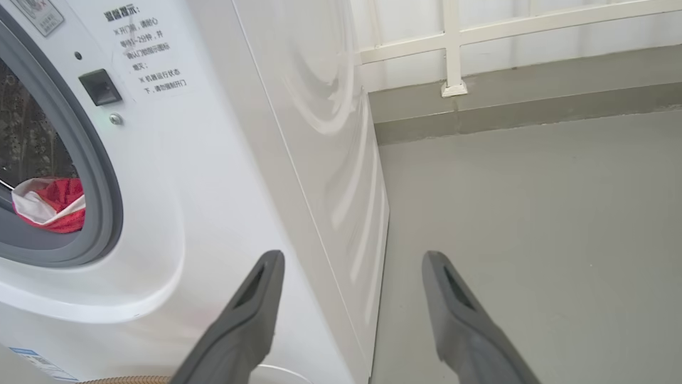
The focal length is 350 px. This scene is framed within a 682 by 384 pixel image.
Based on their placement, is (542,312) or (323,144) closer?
(323,144)

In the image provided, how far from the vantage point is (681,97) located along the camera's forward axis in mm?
791

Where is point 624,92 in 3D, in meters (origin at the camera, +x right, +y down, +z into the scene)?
(0.672, -0.236, 0.812)

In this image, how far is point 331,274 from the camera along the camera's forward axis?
14.34 inches

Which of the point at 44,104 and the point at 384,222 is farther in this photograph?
the point at 384,222

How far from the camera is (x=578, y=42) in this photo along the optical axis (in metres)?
0.963

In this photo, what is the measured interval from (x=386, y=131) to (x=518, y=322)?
616mm

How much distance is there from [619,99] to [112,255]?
1063mm

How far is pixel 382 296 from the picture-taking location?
606mm

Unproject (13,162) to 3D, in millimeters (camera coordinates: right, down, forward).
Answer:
(-456, -42, 468)

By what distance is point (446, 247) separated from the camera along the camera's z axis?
0.655m

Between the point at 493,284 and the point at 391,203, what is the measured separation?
29.4 centimetres

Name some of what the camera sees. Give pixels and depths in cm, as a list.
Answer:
- clothes (48, 207): 42.1 cm
- low kerb (527, 90): 91.5 cm
- white washing machine (256, 162): 23.8 cm

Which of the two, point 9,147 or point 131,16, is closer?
point 131,16

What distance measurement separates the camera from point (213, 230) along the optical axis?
278mm

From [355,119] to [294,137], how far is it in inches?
9.15

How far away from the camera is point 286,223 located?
27.3 centimetres

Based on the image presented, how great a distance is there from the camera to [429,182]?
823 millimetres
